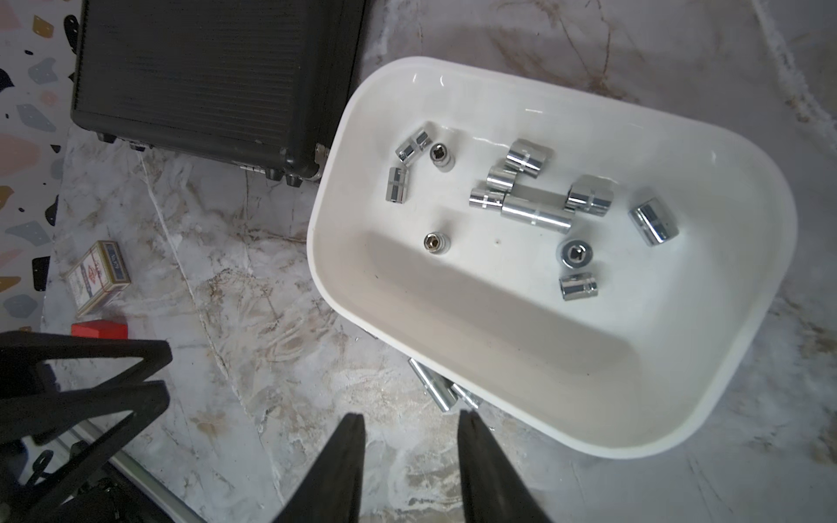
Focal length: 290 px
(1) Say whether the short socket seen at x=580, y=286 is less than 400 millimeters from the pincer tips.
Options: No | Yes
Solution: Yes
